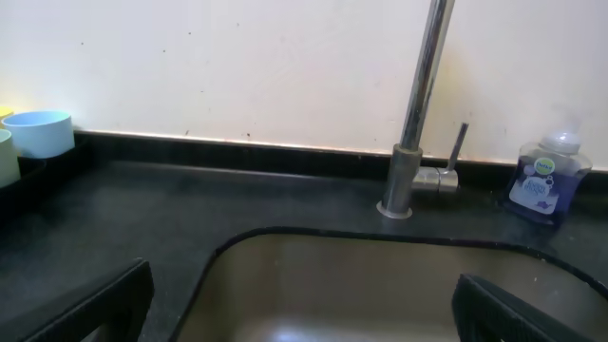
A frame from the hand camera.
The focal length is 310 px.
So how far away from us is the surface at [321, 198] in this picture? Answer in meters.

0.435 meters

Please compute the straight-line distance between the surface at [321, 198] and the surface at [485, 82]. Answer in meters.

0.283 meters

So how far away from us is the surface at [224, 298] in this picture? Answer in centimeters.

33.4 centimeters

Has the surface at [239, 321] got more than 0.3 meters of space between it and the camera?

yes

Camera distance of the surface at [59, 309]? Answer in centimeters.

6.7 centimeters

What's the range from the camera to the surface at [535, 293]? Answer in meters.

0.362 meters

